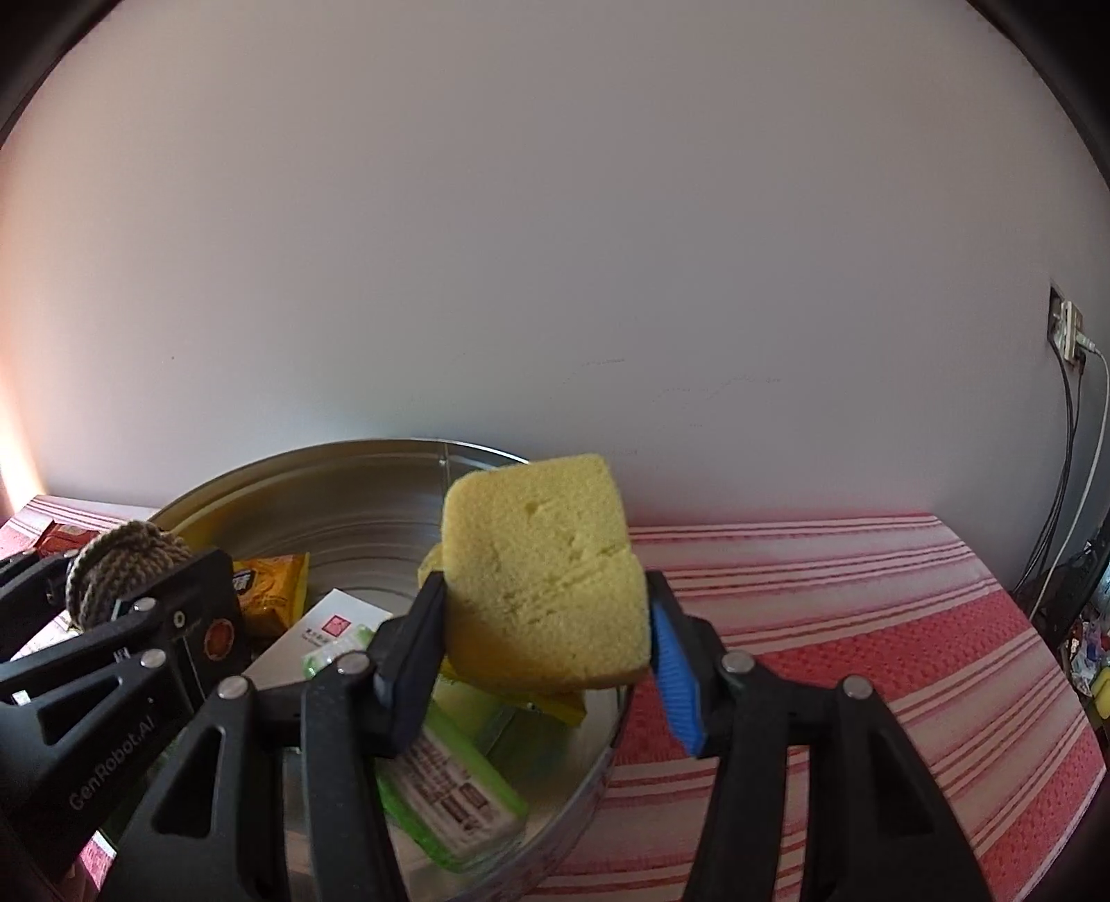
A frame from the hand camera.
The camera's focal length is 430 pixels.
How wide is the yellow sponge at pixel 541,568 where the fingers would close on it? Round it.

about 5 centimeters

